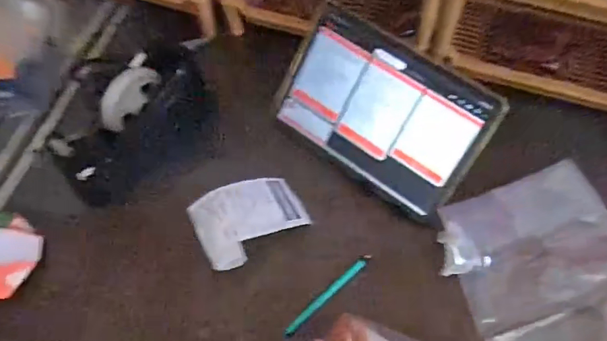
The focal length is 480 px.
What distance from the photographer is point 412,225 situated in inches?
22.49

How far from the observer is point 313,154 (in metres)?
0.624

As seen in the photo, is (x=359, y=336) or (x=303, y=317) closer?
(x=359, y=336)

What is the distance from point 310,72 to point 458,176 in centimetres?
22.6

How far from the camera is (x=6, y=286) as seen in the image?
0.537m

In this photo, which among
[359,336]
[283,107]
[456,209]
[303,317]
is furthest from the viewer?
[283,107]

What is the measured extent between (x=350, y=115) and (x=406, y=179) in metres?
0.106

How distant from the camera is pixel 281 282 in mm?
561

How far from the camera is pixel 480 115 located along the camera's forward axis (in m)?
0.528

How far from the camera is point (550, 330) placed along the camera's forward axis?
0.503m

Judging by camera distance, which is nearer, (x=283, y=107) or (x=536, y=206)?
(x=536, y=206)

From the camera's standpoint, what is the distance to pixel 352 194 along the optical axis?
60.5 cm

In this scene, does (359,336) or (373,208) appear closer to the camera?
(359,336)

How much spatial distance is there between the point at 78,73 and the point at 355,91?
382mm

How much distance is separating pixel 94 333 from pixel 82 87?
334 mm

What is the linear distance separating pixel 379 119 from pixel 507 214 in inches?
7.62

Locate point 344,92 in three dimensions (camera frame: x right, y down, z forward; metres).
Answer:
(0.053, -0.095, 0.603)

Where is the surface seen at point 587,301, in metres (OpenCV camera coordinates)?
(0.321, 0.147, 0.510)

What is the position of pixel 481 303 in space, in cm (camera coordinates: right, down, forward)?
(20.4, 15.0, 51.9)

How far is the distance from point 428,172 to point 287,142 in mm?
191

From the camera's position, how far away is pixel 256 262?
22.31 inches

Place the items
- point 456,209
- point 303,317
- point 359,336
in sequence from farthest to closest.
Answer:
1. point 456,209
2. point 303,317
3. point 359,336

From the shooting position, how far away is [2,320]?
525mm
